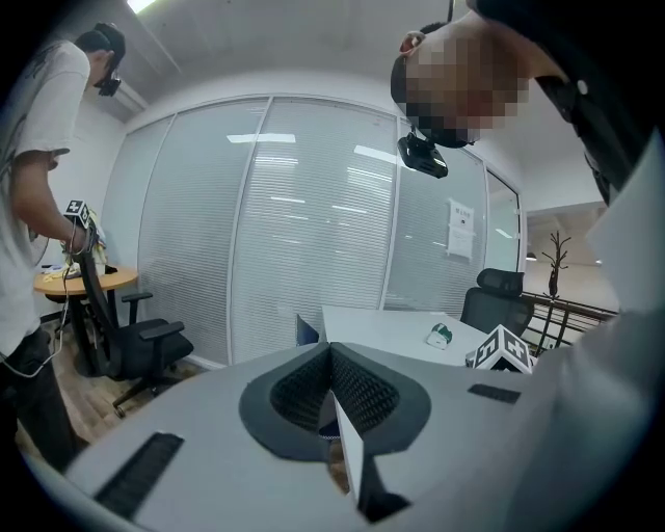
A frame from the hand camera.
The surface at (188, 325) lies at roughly 98.3 centimeters from the camera.
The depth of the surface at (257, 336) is 103.8 centimeters.
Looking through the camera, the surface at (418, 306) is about 112.0 centimeters away.
